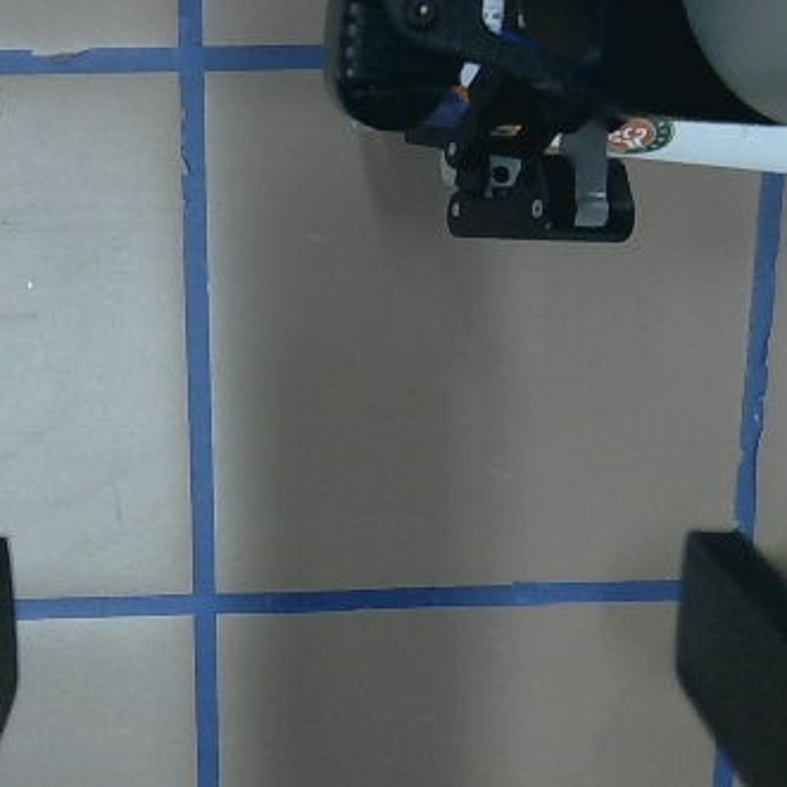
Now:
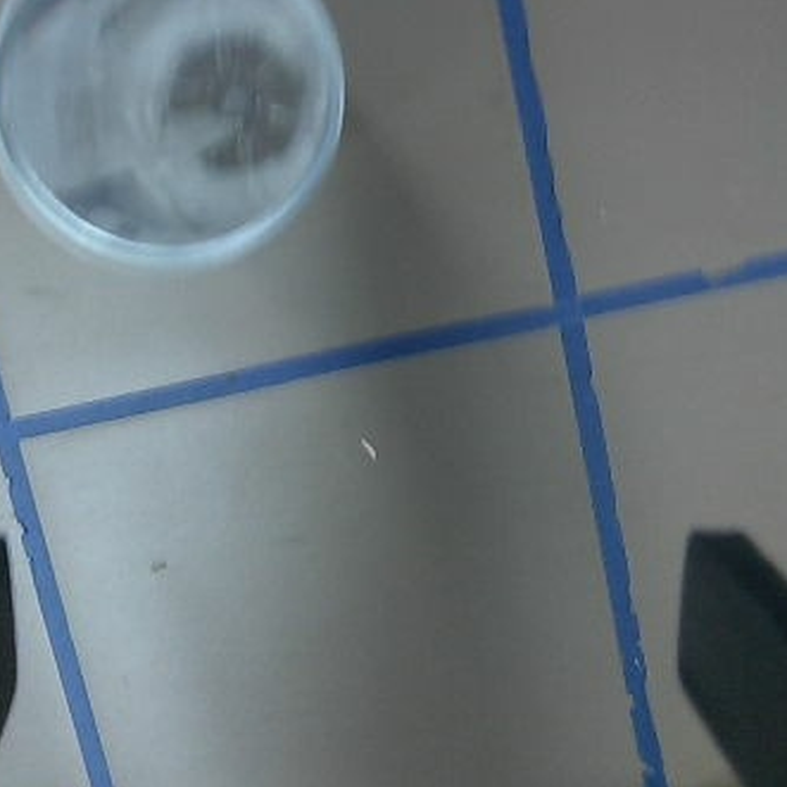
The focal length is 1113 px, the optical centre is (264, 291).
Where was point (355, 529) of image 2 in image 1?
hidden
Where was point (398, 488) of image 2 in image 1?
hidden
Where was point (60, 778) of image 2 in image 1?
[159, 445]
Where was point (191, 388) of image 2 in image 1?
hidden
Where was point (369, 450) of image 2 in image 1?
hidden
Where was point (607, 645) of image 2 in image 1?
[732, 397]
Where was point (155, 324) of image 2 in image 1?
out of view
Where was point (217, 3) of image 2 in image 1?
out of view
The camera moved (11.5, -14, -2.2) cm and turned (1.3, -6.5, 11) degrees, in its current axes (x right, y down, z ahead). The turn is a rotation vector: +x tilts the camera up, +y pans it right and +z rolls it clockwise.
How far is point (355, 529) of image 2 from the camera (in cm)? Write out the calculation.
Match in image 1: hidden, so can't triangulate
Depth: about 47.2 cm
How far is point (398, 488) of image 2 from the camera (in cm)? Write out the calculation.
Match in image 1: hidden, so can't triangulate
Depth: about 46.7 cm
